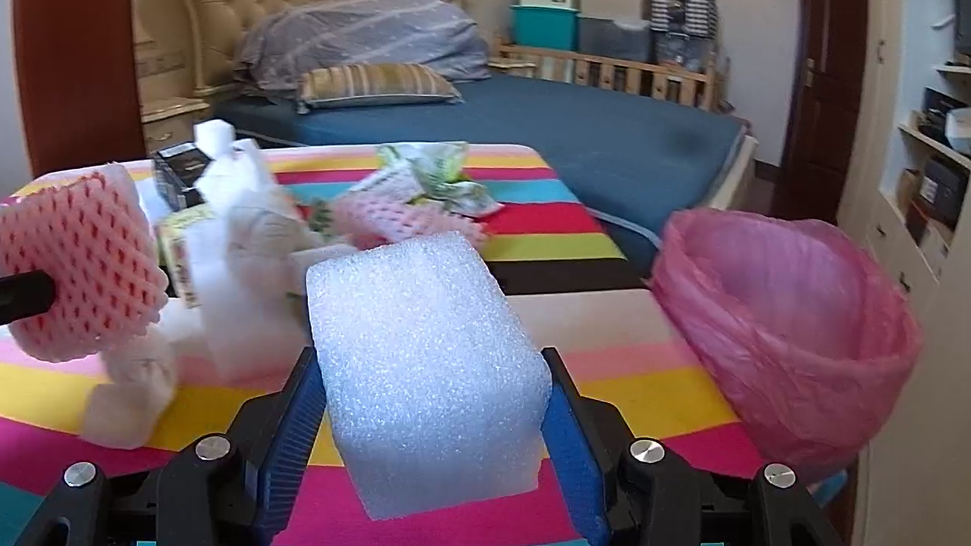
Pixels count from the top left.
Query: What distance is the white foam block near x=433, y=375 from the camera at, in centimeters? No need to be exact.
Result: around 11 cm
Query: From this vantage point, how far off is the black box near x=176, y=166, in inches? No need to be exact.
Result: around 13 in
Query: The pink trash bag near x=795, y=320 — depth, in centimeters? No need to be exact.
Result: around 35 cm
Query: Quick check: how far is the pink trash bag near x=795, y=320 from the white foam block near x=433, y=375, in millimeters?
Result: around 432 mm
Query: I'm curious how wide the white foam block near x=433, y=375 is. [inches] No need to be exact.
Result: around 2 in
